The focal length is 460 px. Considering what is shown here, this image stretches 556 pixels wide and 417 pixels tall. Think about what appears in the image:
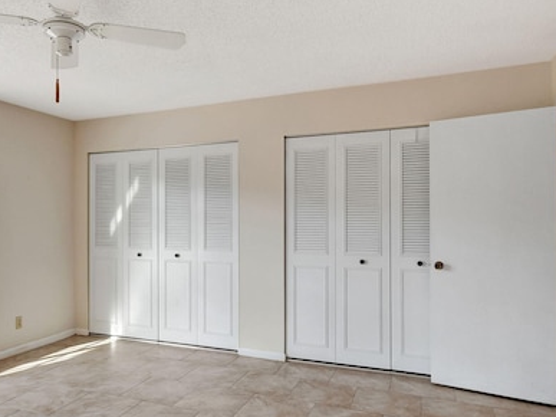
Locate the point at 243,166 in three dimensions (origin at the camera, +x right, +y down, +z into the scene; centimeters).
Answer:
(-34, -40, 431)

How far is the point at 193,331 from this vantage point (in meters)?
4.54

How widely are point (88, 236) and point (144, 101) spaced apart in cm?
174

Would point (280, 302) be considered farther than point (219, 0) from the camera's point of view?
Yes

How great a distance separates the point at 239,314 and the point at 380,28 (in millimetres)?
2768

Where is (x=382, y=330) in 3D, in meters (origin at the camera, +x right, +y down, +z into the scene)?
(0.86, 1.02, 3.96)

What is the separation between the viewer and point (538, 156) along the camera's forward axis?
337cm

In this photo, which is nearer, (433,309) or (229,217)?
(433,309)

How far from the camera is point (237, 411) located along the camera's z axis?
308 cm

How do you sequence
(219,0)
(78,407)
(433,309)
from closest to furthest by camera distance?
(219,0), (78,407), (433,309)

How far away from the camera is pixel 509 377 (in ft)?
11.3

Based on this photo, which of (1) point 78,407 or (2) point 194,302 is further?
(2) point 194,302

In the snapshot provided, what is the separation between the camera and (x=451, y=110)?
3.78 m

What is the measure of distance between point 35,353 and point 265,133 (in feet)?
10.2

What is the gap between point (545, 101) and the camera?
360 cm

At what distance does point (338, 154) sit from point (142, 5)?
2.23 meters

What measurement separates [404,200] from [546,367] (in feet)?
4.90

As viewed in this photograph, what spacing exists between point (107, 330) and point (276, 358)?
201 cm

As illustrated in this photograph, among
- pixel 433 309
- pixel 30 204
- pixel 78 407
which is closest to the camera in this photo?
pixel 78 407

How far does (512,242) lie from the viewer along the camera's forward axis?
3.43 metres

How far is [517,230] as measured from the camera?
341 cm

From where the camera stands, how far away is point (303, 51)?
3114mm

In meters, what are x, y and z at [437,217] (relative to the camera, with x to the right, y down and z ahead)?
(1.19, 0.07, 3.65)
